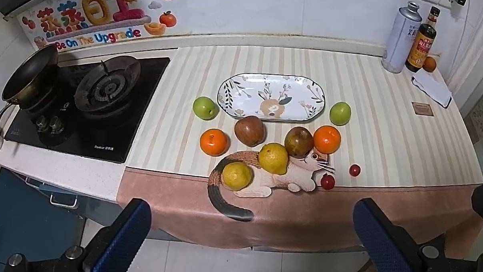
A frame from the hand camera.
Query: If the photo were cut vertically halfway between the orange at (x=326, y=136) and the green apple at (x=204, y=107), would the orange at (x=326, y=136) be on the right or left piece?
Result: right
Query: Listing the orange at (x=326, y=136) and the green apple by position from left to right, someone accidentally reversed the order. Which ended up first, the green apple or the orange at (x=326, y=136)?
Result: the orange
